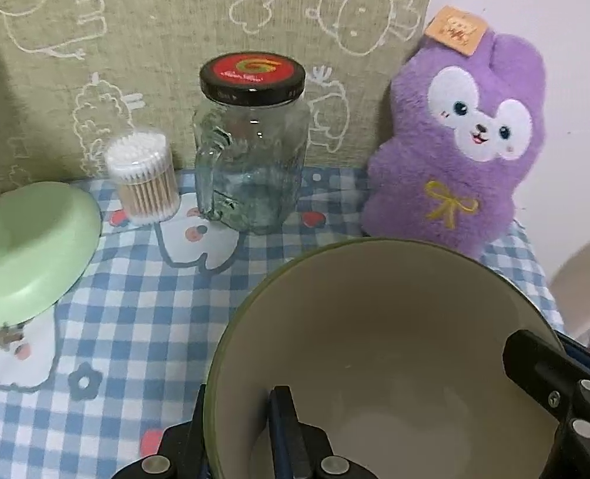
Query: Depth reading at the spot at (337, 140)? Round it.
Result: 0.36 m
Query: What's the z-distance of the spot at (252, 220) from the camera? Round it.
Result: 0.30 m
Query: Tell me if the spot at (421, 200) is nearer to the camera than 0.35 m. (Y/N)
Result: Y
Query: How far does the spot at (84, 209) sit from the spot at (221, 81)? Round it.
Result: 0.19 m
